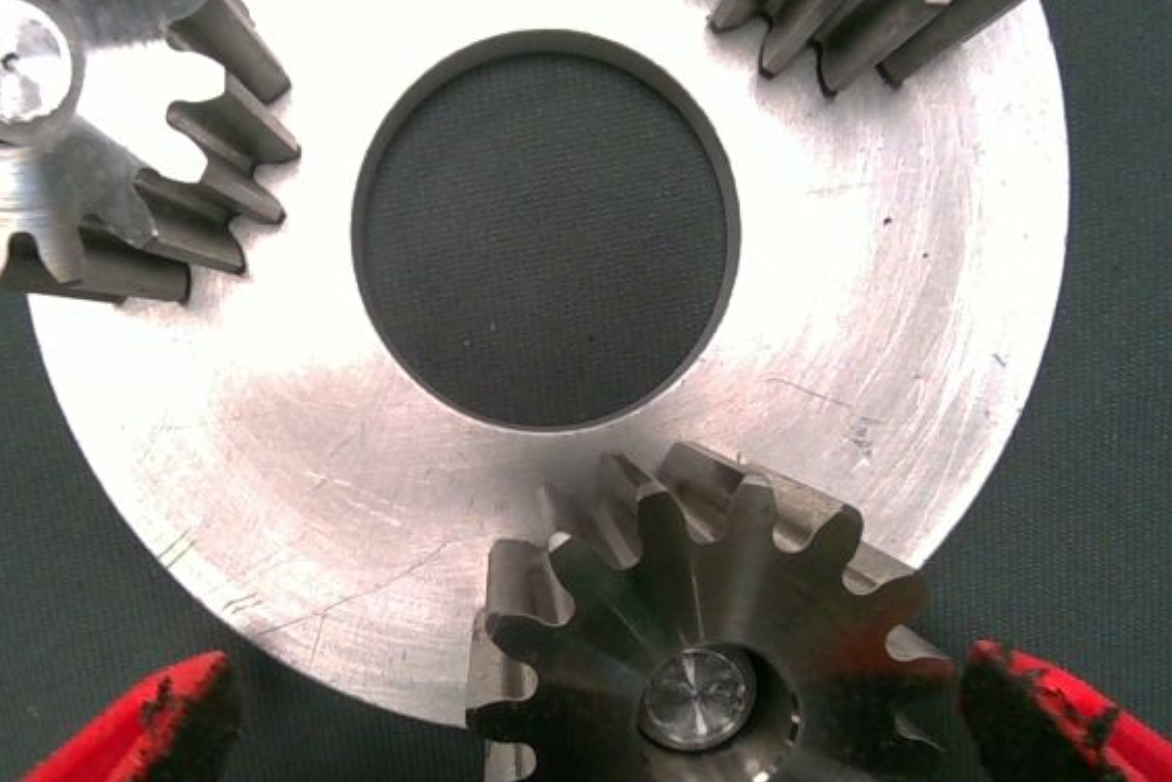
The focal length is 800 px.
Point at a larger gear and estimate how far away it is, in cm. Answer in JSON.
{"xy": [701, 712], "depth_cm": 8.7}
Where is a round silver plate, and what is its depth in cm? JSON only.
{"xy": [275, 485], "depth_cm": 10.9}
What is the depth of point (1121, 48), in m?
0.11
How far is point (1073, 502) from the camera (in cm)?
12.0
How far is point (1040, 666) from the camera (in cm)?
8.7
